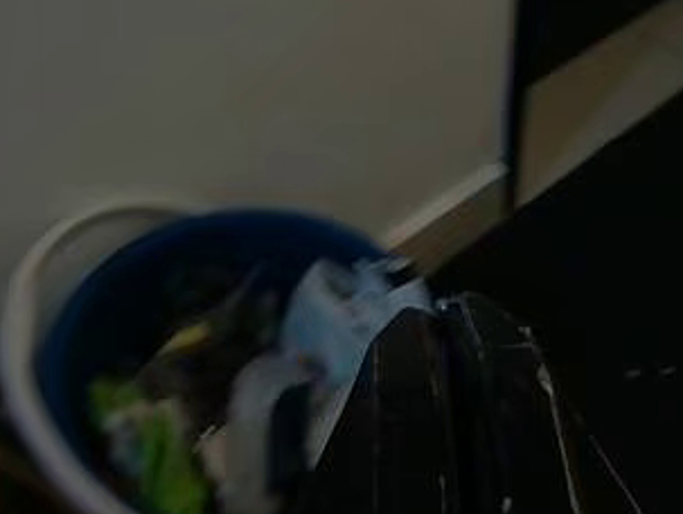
What's the depth to the surface at (233, 406) in centimeters? Round it.
75
If I'm looking through this camera, how far away is the surface at (298, 129) in centimeters? Round it.
88
Determine the distance from the surface at (361, 127) to the surface at (298, 129). Measure in centimeters. Round it.
9
Estimate how far the surface at (515, 343) lies from the surface at (336, 57) in the physical scene. Measure in centimeters. Round it.
79
I want to know how far the surface at (361, 127) is from the camera. Measure in centimeters. Round it.
94
Say the depth of the surface at (336, 57). Measure in centimeters. Round it.
85
The surface at (469, 494) — depth in centimeters? Round it.
8
How far off is the surface at (548, 397) from whoever took this picture in centimeters? Round it.
8
